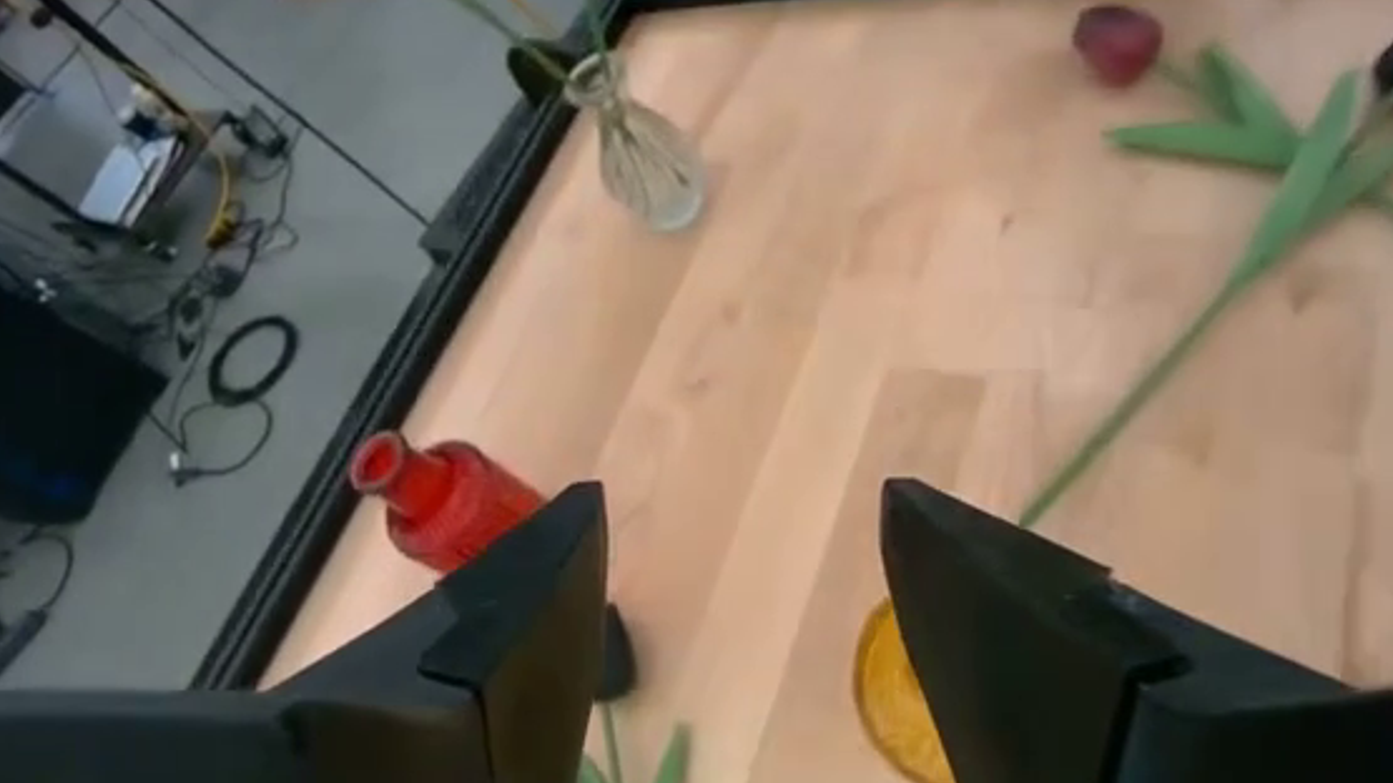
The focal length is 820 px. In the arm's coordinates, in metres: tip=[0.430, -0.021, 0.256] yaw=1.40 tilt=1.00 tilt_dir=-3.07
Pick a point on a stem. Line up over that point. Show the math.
Stem: at (1236, 287)
Where the gripper would land: (910, 758)
Gap right in the picture ≈ 0.165 m
Gap up in the picture ≈ 0.192 m
Picture right, in the arm's axes = (cos(yaw), sin(yaw)) = (cos(1.40), sin(1.40)) = (0.170, 0.985)
Picture up, in the arm's axes = (-sin(yaw), cos(yaw)) = (-0.985, 0.170)
Move = gap right × picture right + gap up × picture up = 0.165 × (0.170, 0.985) + 0.192 × (-0.985, 0.170) = (-0.161, 0.195) m
Goal = tip + move = (0.430, -0.021) + (-0.161, 0.195) = (0.269, 0.174) m
Length of the move = √((-0.161)² + 0.195²) = 0.253 m
Lined up before the move (within 0.02 m)? 0.253 ≥ 0.02, so no
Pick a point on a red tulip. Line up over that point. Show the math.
Red tulip: at (1118, 36)
Where the gripper would land: (910, 758)
Gap right in the picture ≈ 0.160 m
Gap up in the picture ≈ 0.341 m
Picture right, in the arm's axes = (cos(yaw), sin(yaw)) = (cos(1.40), sin(1.40)) = (0.170, 0.985)
Picture up, in the arm's axes = (-sin(yaw), cos(yaw)) = (-0.985, 0.170)
Move = gap right × picture right + gap up × picture up = 0.160 × (0.170, 0.985) + 0.341 × (-0.985, 0.170) = (-0.309, 0.216) m
Goal = tip + move = (0.430, -0.021) + (-0.309, 0.216) = (0.121, 0.195) m
Length of the move = √((-0.309)² + 0.216²) = 0.377 m
Lined up before the move (within 0.02 m)? 0.377 ≥ 0.02, so no
